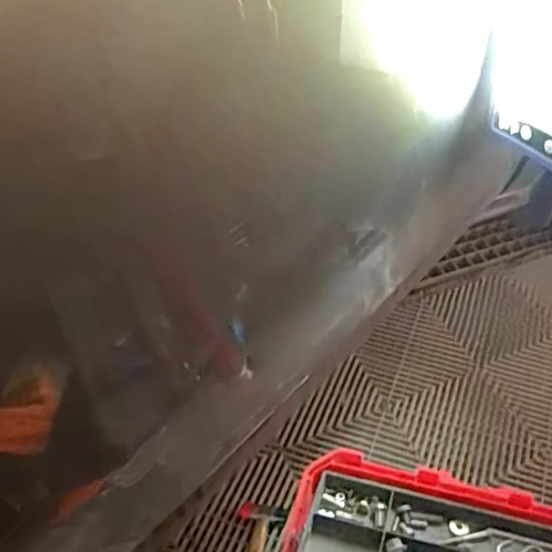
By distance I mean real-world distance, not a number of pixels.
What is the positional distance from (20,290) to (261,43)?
377 mm

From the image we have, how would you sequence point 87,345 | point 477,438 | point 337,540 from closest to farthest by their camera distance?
point 337,540 < point 87,345 < point 477,438

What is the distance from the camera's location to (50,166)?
656mm

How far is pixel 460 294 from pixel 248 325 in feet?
2.531

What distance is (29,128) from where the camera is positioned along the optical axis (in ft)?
2.059

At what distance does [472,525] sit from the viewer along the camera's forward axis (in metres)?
0.646

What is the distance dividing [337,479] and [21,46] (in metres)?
0.548

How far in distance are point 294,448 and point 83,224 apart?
0.484 metres

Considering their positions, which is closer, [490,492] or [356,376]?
[490,492]

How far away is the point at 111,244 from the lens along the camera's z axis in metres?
0.707

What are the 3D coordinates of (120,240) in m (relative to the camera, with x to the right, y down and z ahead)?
(-0.172, -0.037, 0.707)

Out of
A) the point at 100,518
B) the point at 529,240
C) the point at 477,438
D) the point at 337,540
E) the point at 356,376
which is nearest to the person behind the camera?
the point at 100,518

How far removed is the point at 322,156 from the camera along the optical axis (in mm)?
666

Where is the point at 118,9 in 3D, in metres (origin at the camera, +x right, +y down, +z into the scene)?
(-0.130, -0.225, 0.547)

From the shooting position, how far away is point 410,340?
109.7 cm

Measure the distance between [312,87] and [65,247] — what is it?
326 millimetres

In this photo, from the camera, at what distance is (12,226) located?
679mm

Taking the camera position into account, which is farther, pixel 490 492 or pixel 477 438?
pixel 477 438

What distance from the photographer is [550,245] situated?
131.4cm

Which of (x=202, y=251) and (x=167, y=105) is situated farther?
(x=202, y=251)

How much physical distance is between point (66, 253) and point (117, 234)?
0.059 m

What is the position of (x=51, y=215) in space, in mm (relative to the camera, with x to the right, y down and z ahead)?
(-237, -62, 684)

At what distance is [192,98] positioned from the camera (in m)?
0.627
